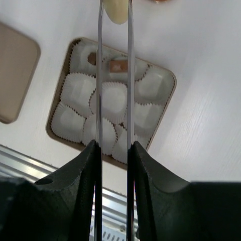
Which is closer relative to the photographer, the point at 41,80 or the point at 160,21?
the point at 160,21

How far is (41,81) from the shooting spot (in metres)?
0.391

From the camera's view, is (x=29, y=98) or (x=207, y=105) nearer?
(x=207, y=105)

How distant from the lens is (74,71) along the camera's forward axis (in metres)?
0.356

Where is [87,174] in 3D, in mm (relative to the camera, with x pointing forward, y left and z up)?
(90, 15, -24)

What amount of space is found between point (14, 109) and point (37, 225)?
16.80 inches

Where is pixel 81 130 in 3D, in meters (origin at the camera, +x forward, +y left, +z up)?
(0.381, 0.077, -0.019)

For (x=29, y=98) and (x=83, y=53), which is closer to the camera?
(x=83, y=53)

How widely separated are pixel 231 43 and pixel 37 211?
1.237 ft

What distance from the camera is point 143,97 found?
34.7 centimetres

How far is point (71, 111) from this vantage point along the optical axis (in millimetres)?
381

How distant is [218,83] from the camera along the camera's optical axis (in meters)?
0.341

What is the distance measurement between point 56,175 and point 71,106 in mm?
301

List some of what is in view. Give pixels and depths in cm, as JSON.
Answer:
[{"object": "box", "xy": [172, 83], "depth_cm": 32.4}]

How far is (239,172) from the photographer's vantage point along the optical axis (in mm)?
370

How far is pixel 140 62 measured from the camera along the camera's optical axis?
1.091 ft

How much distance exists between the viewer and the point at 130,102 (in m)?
0.346

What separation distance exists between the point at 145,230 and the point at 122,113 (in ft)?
0.958
